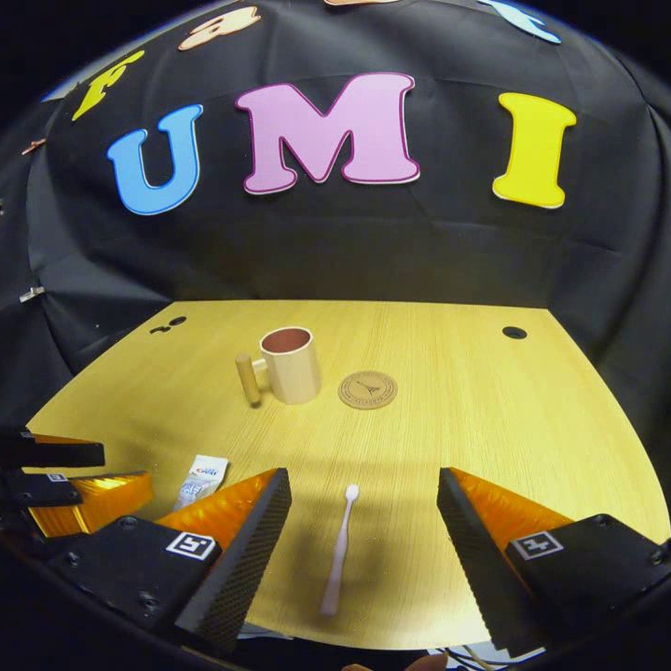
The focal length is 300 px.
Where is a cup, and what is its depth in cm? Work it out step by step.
Position in the image: (289, 364)
Edge pixels: (239, 374), (317, 360)
Apparent size = sqrt((317 - 239)^2 + (374 - 360)^2) = 79 px
Actual size: about 10.2 cm
Depth = focal length * actual size / apparent size = 300 * 10.2 / 79 = 38.7 cm
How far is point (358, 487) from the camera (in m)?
0.277
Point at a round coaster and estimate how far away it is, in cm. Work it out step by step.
Position in the image: (367, 390)
Edge pixels: (338, 390), (396, 390)
Apparent size = 396 - 338 = 58 px
Actual size: about 8.3 cm
Depth = focal length * actual size / apparent size = 300 * 8.3 / 58 = 42.9 cm
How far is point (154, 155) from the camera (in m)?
0.441
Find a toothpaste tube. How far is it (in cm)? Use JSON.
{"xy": [206, 473], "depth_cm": 28.5}
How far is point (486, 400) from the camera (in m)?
0.380
